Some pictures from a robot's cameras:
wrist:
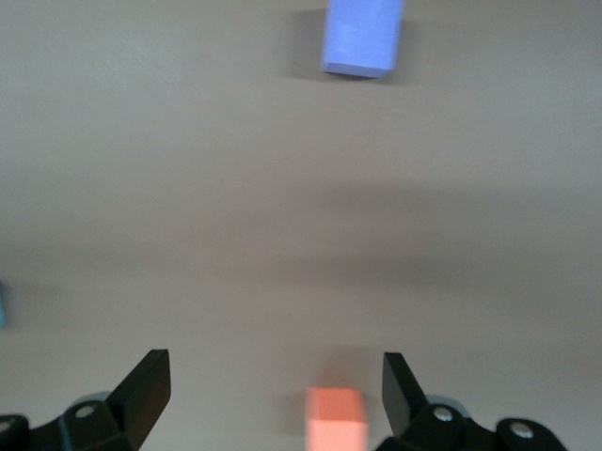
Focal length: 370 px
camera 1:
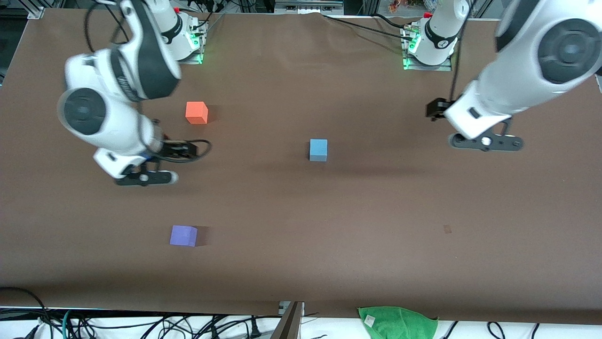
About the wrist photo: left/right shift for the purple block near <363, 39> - 65 millimeters right
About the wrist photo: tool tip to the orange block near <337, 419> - 327 millimeters
